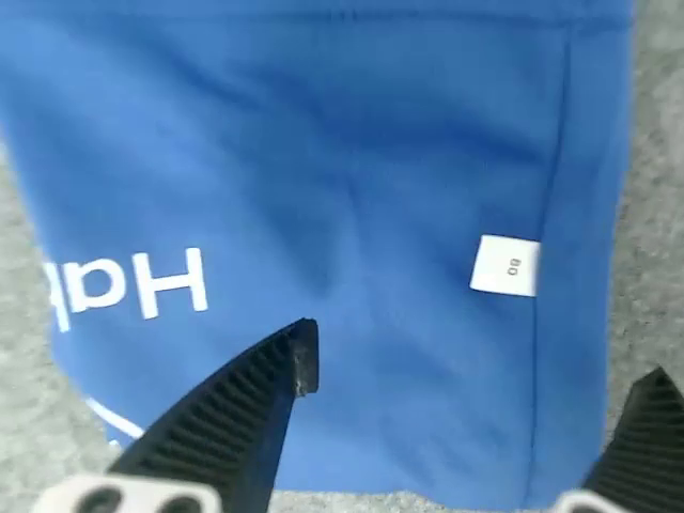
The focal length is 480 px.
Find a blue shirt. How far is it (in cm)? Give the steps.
Pixel: (354, 191)
Endpoints: (47, 256), (610, 256)
Size in the image = 610 − 47 = 563 px
Physical size ≈ 17.1 cm
Distance from the camera = focal length × physical size ÷ size in the image = 480 × 17.1 ÷ 563 = 14.6 cm
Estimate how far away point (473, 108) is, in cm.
13.0
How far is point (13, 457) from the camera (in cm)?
19.6
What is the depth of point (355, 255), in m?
0.145
